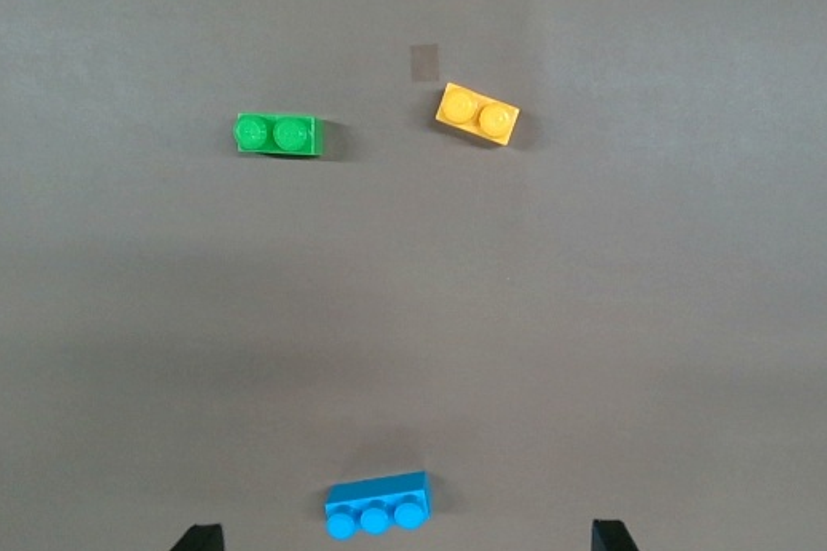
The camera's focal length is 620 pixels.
Taking the yellow block seen at (478, 114) as reference, the green two-stud brick seen at (280, 138) appears on the left side in the photo.
The yellow block seen at (478, 114) is the target; the vertical direction the blue three-stud brick seen at (379, 507) needs to travel in the image is up.
the location of the blue three-stud brick seen at (379, 507) relative to the green two-stud brick seen at (280, 138), in camera left/right, up/down, forward/back: 7.0 cm to the right, 31.7 cm down and 7.6 cm forward
